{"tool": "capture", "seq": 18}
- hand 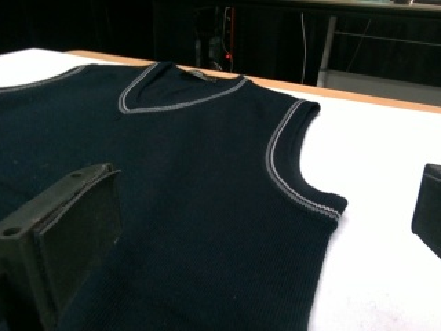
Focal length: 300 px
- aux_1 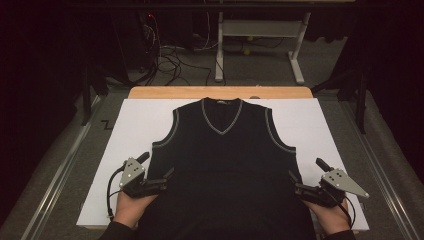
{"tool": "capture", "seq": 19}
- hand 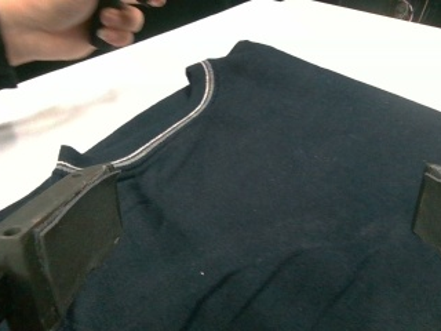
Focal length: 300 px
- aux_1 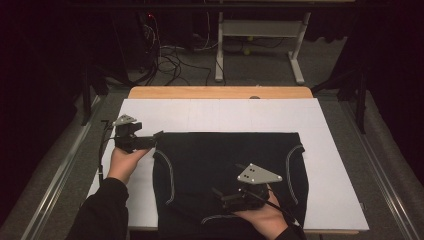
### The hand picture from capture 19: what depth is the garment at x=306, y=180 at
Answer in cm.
21.4 cm

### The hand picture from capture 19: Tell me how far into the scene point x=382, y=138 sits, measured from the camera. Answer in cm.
23.1 cm

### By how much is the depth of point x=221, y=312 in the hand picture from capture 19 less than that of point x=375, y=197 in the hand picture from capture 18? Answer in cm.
7.4 cm

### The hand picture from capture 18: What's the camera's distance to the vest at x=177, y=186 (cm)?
23.2 cm

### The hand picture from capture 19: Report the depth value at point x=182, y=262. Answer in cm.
17.7 cm

